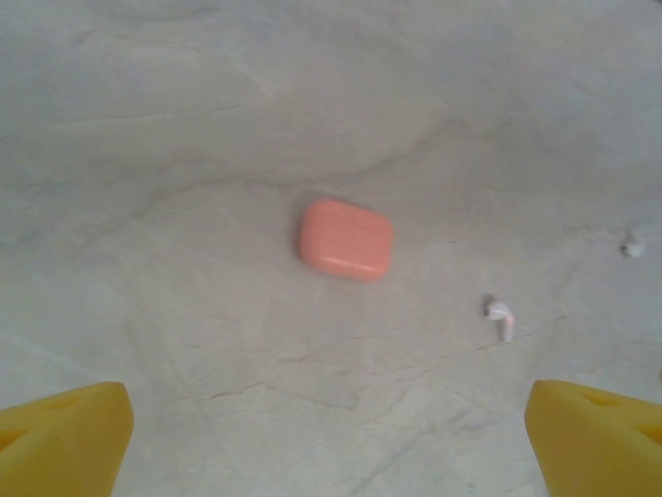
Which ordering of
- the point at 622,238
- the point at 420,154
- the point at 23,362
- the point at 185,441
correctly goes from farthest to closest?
the point at 622,238 → the point at 420,154 → the point at 185,441 → the point at 23,362

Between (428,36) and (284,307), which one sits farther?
(428,36)

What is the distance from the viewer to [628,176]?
42.4 cm

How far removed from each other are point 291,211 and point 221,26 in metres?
0.127

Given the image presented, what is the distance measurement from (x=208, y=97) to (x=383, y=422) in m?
0.226

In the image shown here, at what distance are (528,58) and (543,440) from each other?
0.405 metres

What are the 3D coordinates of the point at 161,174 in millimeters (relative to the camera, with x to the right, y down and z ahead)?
(-91, -42, 224)

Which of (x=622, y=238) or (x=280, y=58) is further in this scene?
(x=622, y=238)

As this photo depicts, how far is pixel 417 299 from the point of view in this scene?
11.01 inches

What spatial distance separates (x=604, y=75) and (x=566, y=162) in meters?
0.148

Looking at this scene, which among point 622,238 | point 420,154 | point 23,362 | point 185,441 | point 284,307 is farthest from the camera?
point 622,238

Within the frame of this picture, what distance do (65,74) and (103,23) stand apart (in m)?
0.039

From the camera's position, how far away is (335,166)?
0.895ft

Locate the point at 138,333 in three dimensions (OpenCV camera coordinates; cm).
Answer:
(-9.5, 4.2, 20.4)

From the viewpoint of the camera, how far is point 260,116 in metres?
0.256

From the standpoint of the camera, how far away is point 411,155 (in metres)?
0.302

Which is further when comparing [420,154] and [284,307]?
[420,154]

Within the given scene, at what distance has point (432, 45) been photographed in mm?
336

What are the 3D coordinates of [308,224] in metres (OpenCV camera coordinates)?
(-0.010, -0.015, 0.239)

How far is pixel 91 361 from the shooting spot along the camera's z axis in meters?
0.193

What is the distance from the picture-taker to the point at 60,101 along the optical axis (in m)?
0.209

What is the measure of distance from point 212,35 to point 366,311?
0.654 ft

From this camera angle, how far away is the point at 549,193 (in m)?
0.363
